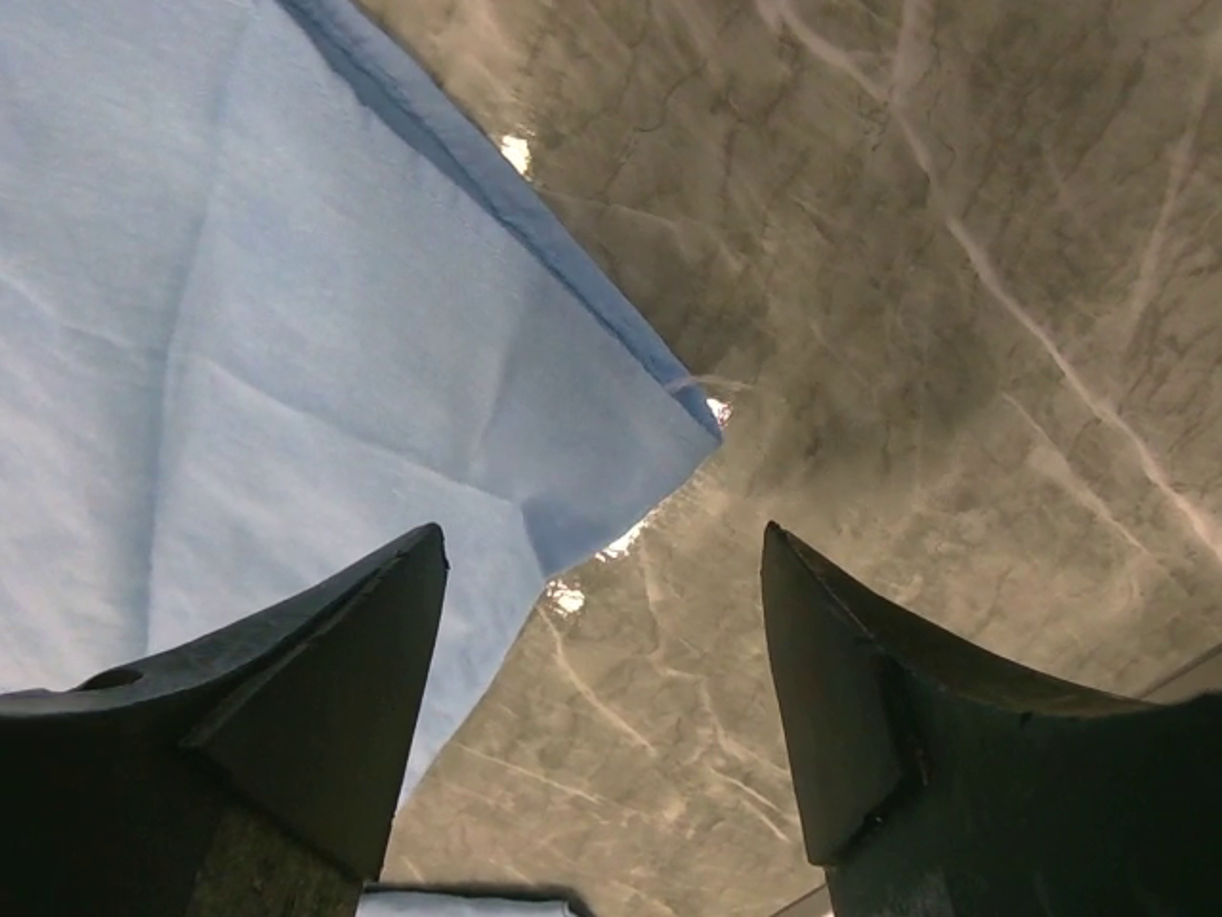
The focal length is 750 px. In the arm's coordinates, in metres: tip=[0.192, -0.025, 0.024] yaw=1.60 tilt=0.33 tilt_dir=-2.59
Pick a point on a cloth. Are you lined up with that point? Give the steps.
Cloth: pixel (302, 329)
Spot straight below the gripper: (617, 491)
Offset right in the image: about -0.065 m
Offset up in the image: about 0.035 m
Image right, in the arm's axes = (cos(yaw), sin(yaw)) = (cos(1.60), sin(1.60)) = (-0.029, 1.000)
Image up, in the arm's axes = (-sin(yaw), cos(yaw)) = (-1.000, -0.029)
Move = offset right * image right + offset up * image up = -0.065 * (-0.029, 1.000) + 0.035 * (-1.000, -0.029) = (-0.033, -0.066) m
Target = tip + move = (0.192, -0.025) + (-0.033, -0.066) = (0.159, -0.091) m
Length of the move = sqrt((-0.033)^2 + (-0.066)^2) = 0.074 m
Lined up (within 0.02 m)? 0.074 >= 0.02, so no
